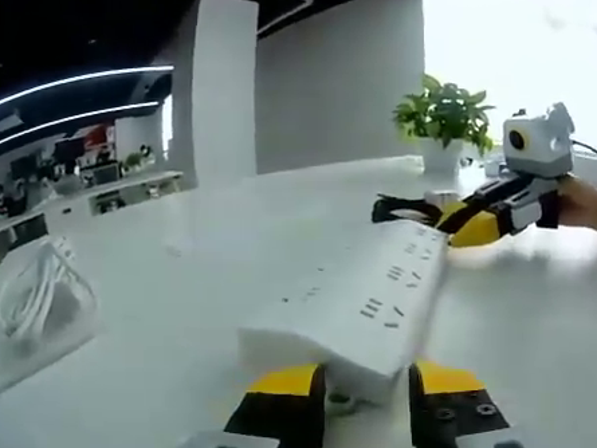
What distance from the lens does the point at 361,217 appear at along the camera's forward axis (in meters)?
0.419

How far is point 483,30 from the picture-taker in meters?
1.545

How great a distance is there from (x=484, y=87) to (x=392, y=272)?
236.5 centimetres

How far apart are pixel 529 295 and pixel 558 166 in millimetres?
149

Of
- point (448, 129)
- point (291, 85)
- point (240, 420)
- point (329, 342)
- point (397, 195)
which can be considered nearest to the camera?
point (240, 420)

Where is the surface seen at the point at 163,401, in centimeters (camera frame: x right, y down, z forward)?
(-8.1, 9.4, 12.1)

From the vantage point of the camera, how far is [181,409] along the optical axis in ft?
0.383

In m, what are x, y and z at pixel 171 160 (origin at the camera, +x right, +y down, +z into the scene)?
(-1.461, -0.701, 2.899)

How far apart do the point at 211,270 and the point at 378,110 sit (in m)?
2.505

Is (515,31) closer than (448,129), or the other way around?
(448,129)

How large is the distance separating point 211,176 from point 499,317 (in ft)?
8.999

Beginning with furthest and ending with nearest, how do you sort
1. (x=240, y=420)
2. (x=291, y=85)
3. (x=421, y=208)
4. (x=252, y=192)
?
(x=291, y=85) → (x=252, y=192) → (x=421, y=208) → (x=240, y=420)

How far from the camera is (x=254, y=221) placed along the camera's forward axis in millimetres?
437

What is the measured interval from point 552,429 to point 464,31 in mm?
2662

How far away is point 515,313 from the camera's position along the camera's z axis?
0.512ft

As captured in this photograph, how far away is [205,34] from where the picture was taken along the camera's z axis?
2.272 meters

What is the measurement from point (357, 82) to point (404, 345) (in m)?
2.778

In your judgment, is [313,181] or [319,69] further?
[319,69]

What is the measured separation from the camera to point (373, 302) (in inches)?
5.60

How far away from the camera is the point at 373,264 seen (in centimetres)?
17.9

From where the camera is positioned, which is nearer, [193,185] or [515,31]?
[515,31]

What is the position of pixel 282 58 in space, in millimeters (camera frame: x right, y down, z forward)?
(-286, -1968, 2979)

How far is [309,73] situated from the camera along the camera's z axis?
2784mm
